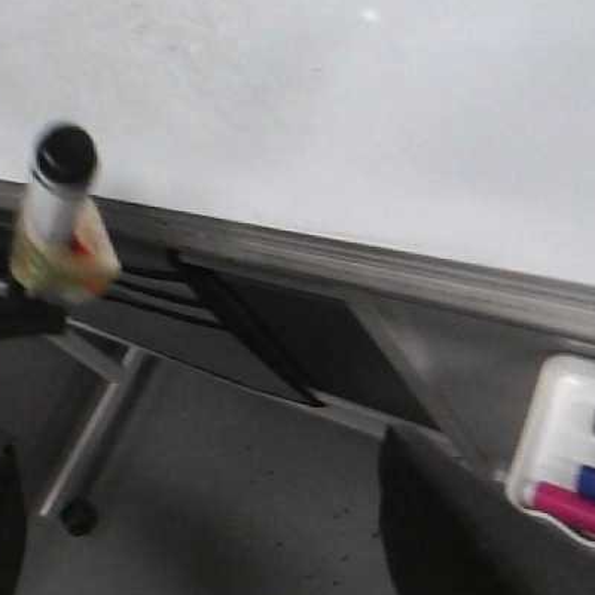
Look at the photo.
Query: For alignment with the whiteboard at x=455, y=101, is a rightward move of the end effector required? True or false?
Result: true
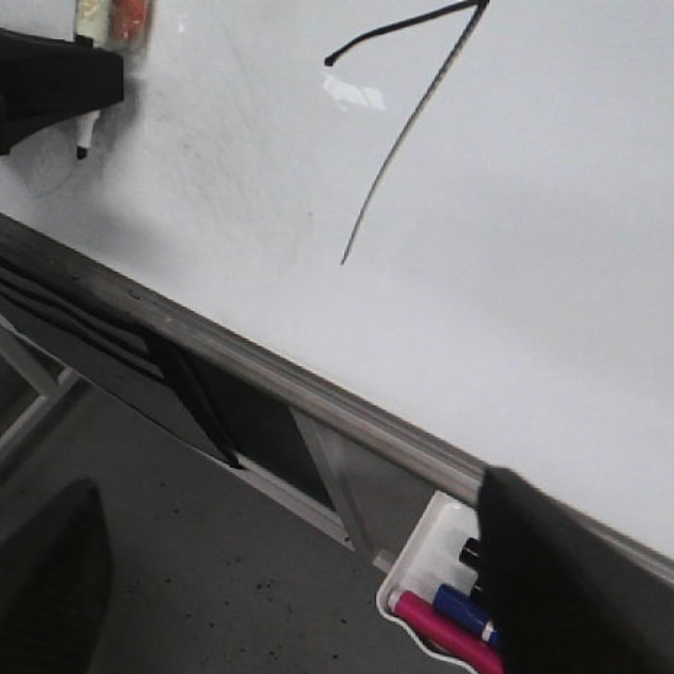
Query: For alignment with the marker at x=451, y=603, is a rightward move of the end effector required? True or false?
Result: true
